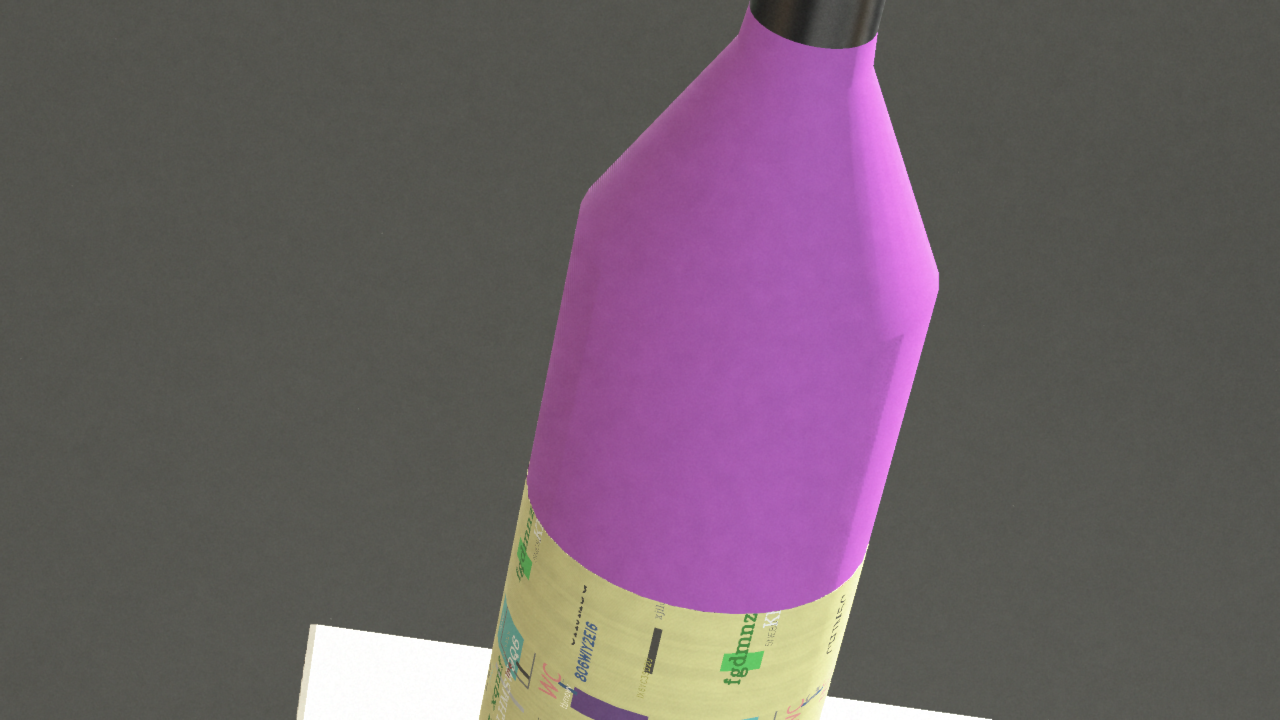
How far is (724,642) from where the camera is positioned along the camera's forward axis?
76.4cm

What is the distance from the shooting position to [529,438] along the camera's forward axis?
8.077 ft

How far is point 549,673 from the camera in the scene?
786mm

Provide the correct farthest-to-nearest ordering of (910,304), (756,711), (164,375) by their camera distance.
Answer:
(164,375)
(756,711)
(910,304)

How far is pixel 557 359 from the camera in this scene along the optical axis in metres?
0.760

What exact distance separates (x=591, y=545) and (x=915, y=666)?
5.170 feet

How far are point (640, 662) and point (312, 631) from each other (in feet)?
0.743

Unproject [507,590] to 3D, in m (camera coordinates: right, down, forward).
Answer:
(-0.034, 0.059, 0.804)

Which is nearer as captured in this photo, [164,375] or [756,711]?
[756,711]

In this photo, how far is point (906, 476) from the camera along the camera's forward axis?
2512 mm

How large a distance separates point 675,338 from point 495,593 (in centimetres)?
158.6

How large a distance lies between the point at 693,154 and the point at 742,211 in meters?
0.018

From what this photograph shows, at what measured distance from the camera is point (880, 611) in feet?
7.737

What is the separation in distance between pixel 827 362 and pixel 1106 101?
2.444 m

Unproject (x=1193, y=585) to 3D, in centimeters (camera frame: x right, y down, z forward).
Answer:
(43.3, 17.6, 245.9)

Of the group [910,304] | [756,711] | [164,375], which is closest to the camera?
[910,304]

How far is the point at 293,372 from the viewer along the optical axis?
2.479 metres

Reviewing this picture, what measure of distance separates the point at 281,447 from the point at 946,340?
61.9 cm

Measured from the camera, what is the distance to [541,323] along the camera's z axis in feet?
8.533

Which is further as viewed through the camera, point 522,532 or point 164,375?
point 164,375

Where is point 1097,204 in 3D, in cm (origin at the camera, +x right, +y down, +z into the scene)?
(42.7, -14.5, 293.8)

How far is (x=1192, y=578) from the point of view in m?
2.466
